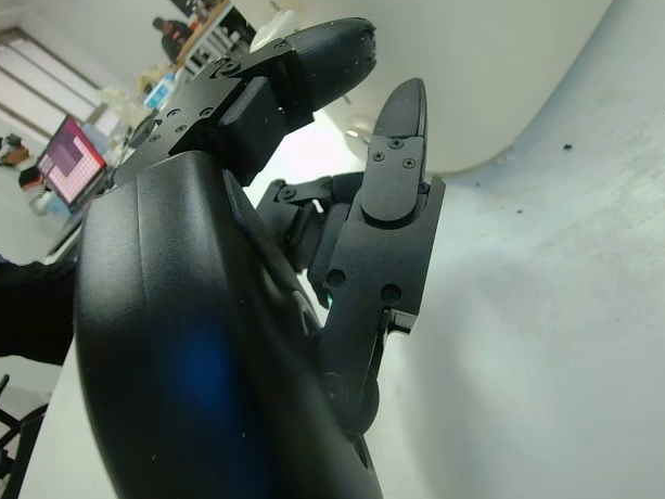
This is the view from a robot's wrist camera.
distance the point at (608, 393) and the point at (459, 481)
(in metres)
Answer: ~0.057 m
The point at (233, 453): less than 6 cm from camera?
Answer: yes
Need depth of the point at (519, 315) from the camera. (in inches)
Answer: ~5.0 in
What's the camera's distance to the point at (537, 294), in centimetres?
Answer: ~12.7 cm
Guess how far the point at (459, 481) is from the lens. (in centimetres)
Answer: ~11.7 cm
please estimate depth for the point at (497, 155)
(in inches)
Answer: ~6.6 in
